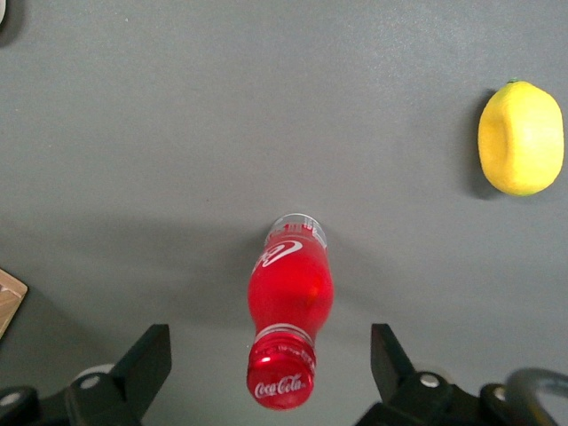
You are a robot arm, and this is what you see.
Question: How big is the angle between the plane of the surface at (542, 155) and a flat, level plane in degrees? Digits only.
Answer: 9

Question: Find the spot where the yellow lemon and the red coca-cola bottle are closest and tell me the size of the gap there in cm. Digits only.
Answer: 13.6

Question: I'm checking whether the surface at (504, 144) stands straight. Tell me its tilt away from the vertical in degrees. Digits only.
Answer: 15

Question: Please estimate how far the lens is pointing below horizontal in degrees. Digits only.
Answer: 78

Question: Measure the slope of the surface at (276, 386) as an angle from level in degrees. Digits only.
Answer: 4

